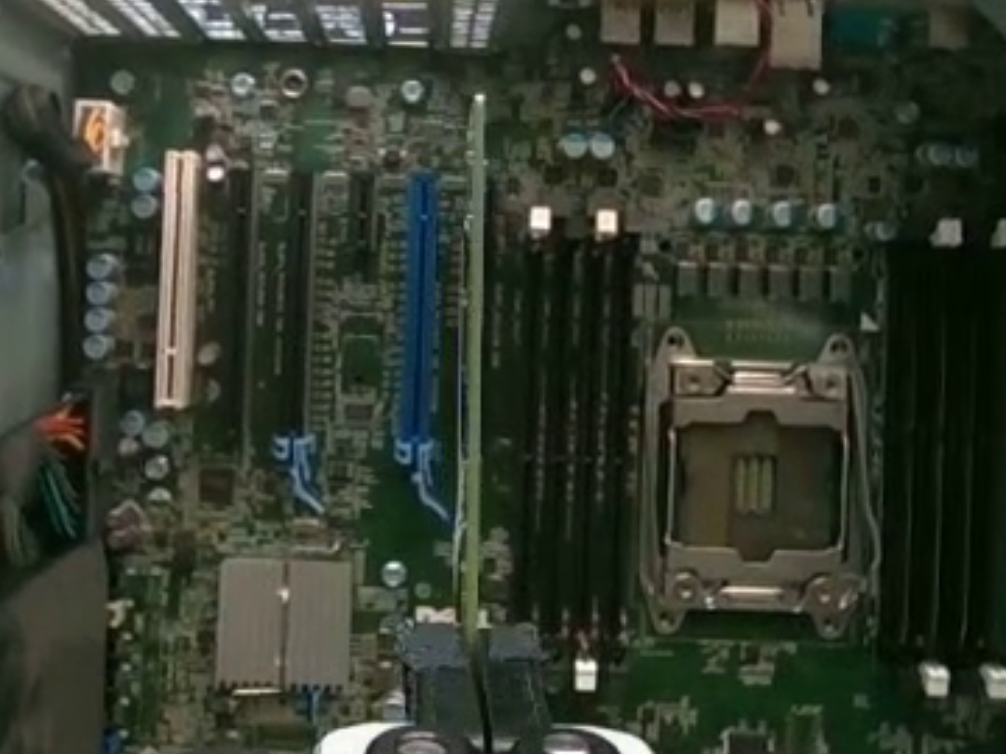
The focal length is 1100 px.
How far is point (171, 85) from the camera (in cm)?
38.2
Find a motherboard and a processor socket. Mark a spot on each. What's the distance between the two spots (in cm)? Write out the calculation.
Motherboard: pixel (599, 333), depth ~ 37.5 cm
Processor socket: pixel (755, 476), depth ~ 37.2 cm
Difference in the image plane ~ 7.1 cm
Depth difference = 37.5 - 37.2 = 0.3 cm
Distance = sqrt(difference in the image plane**2 + depth difference**2) = sqrt(7.1**2 + 0.3**2) = 7.1 cm
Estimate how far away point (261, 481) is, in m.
0.38
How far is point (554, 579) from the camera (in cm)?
37.2
